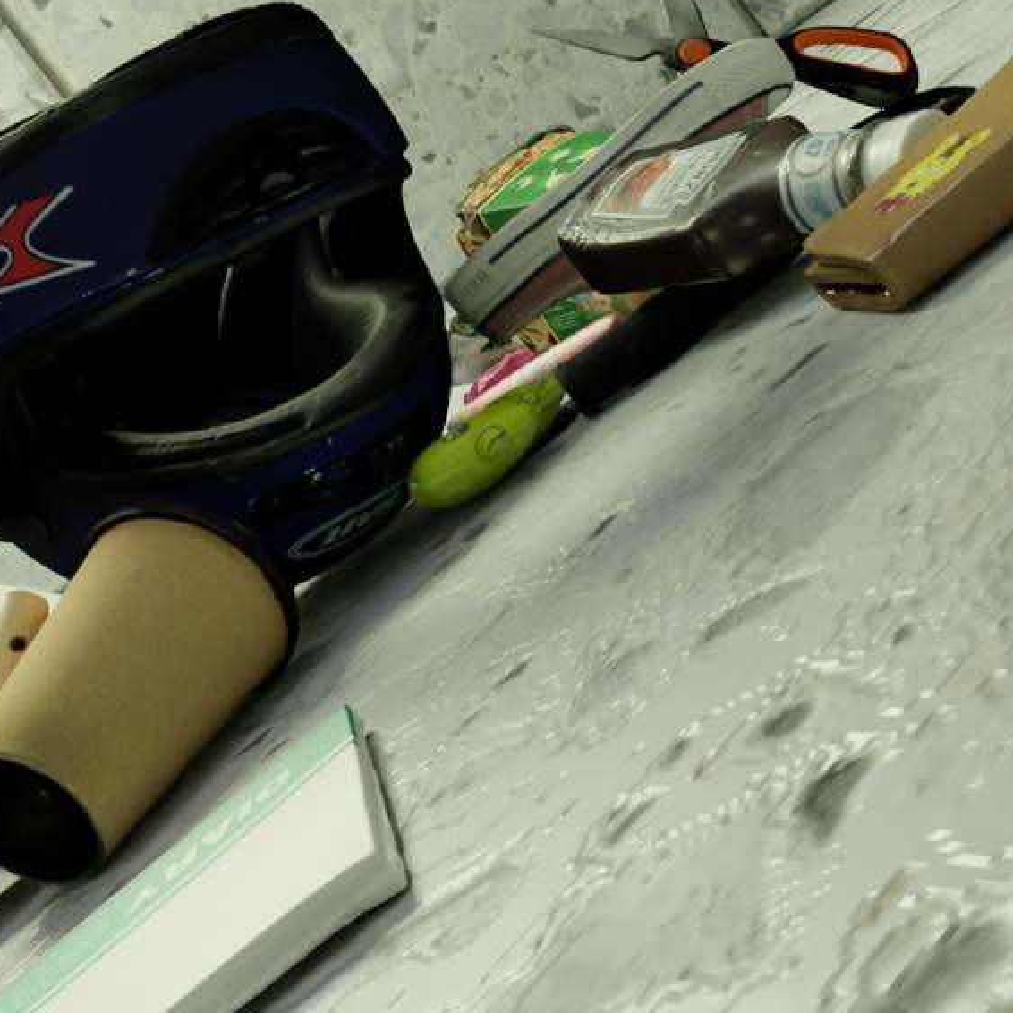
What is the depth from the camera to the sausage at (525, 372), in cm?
86.8
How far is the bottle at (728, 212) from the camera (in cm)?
65.6
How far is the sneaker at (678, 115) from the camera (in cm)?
81.9
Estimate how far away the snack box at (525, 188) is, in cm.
97.4
